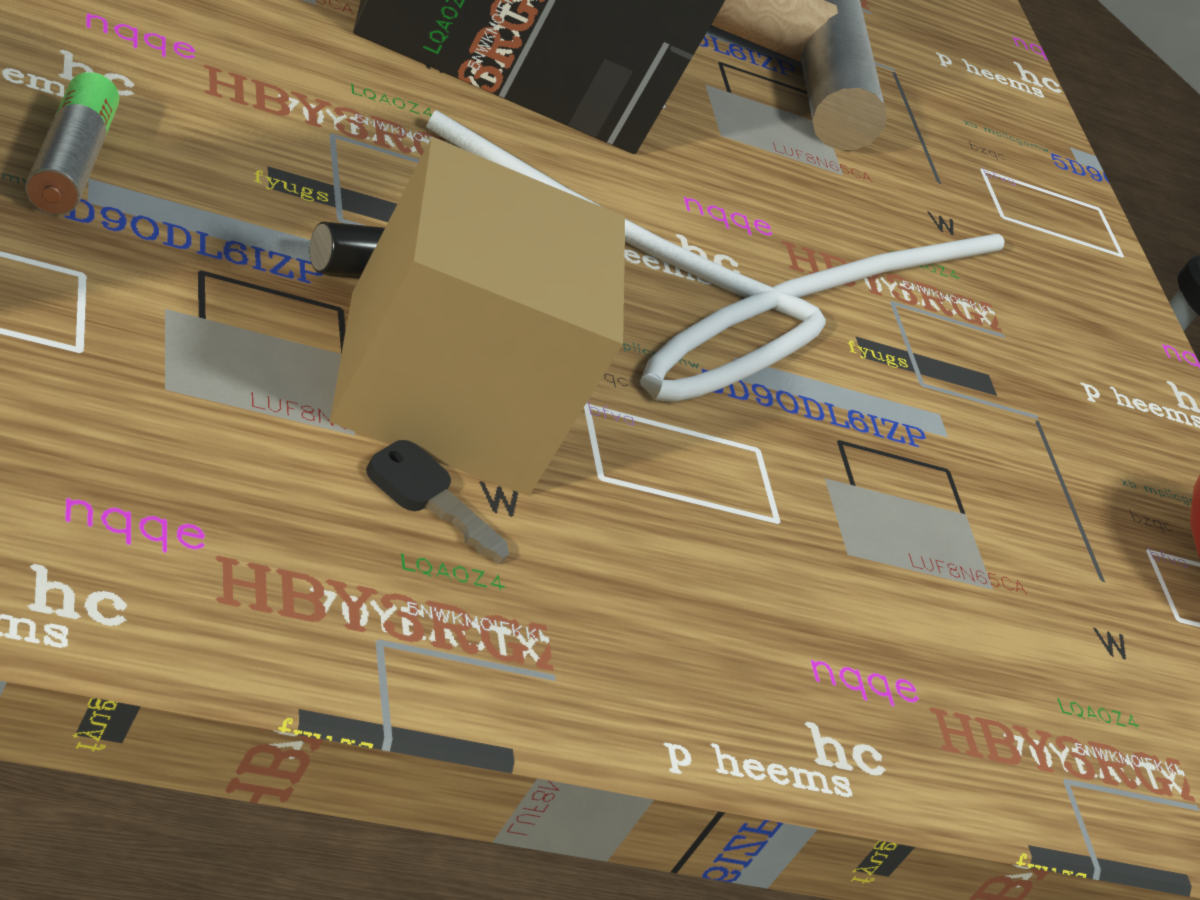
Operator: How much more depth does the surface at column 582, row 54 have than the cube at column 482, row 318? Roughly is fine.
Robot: 0.16 m.
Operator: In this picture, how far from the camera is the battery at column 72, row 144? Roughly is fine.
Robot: 0.58 m.
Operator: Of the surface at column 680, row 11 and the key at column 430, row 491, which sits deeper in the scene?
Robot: The surface at column 680, row 11.
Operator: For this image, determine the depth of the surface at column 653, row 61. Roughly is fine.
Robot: 0.71 m.
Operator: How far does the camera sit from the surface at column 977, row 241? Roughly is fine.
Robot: 0.79 m.
